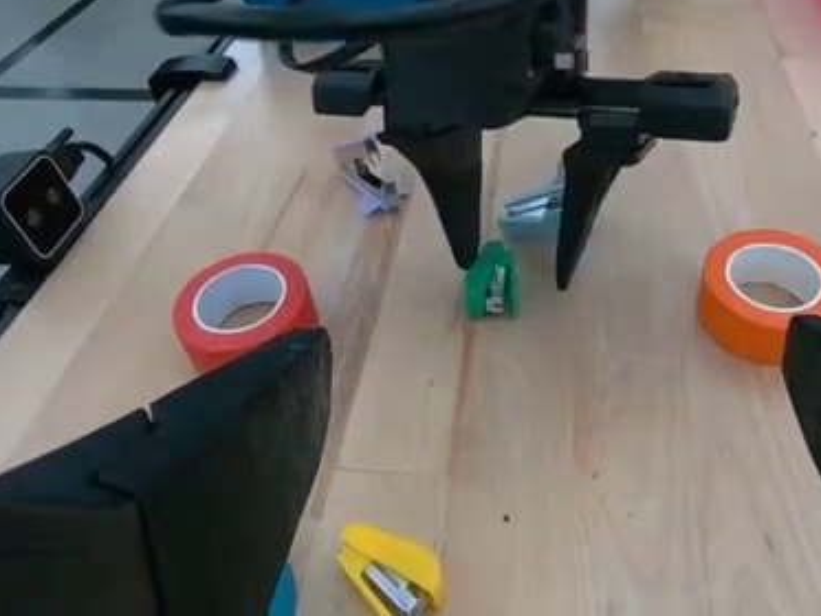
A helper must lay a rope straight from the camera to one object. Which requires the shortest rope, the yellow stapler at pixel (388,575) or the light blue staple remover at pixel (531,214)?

the yellow stapler

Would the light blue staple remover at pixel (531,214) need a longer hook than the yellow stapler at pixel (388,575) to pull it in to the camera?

yes

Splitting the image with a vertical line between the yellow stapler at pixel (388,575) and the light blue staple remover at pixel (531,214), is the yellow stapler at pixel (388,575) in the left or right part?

left

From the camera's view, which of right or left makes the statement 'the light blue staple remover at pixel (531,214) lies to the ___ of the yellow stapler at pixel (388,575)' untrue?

left

